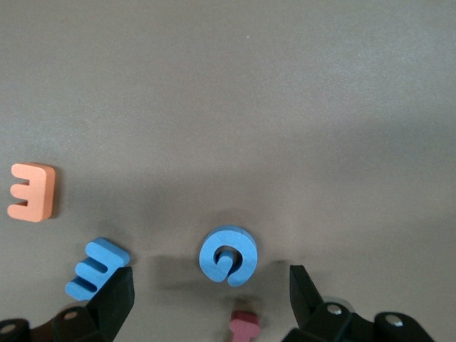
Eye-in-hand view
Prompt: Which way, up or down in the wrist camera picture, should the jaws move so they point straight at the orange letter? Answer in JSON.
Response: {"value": "up"}

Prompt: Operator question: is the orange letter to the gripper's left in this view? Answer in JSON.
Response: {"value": true}

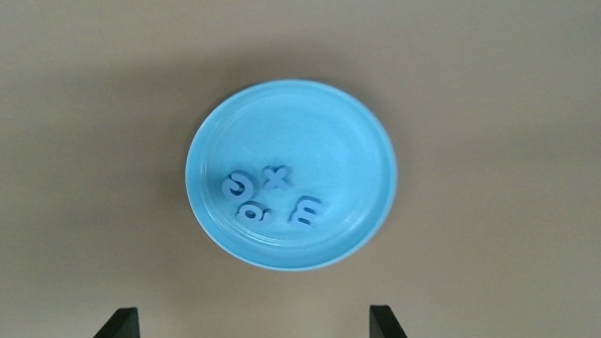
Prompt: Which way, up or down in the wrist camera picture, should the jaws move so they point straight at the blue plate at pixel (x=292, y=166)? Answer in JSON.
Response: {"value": "up"}

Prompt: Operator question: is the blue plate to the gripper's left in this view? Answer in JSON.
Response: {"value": false}

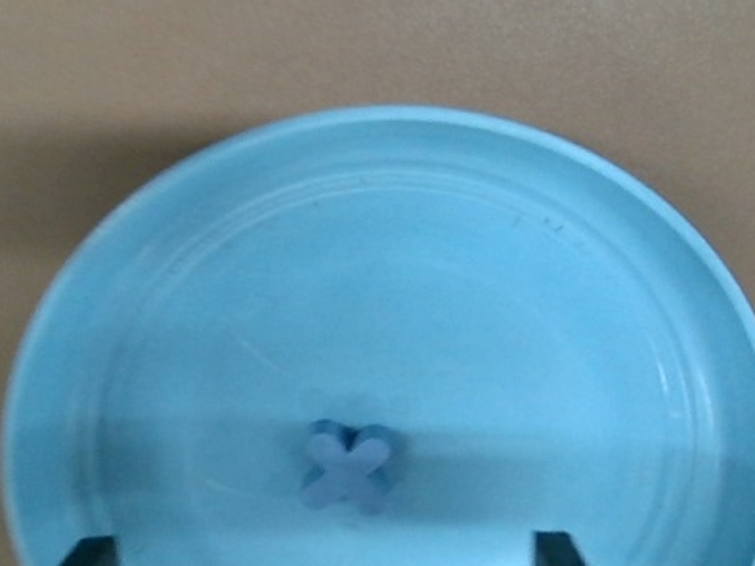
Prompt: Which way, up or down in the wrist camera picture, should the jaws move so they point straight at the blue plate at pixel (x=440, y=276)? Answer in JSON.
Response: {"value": "up"}

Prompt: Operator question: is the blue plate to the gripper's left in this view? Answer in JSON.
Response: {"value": false}

